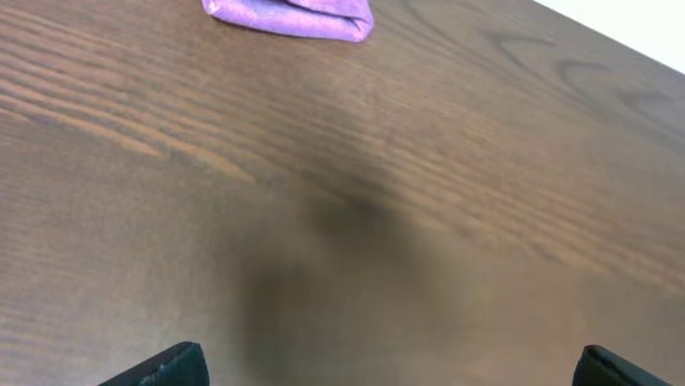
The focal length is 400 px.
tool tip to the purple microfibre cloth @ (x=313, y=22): 317 mm.
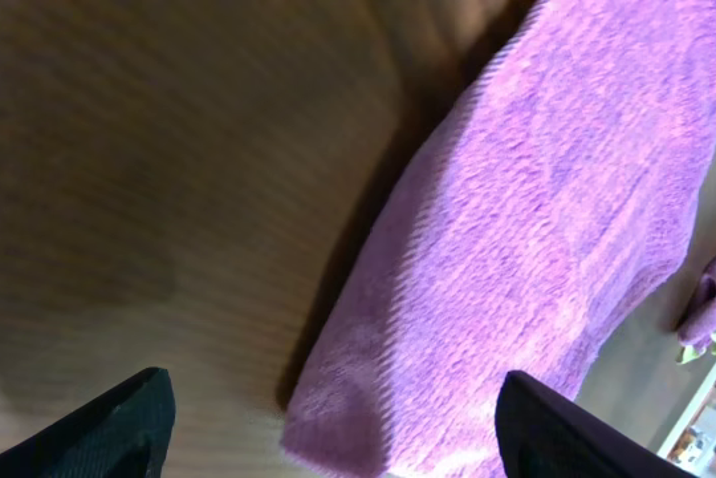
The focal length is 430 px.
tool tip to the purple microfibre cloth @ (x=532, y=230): 144 mm.
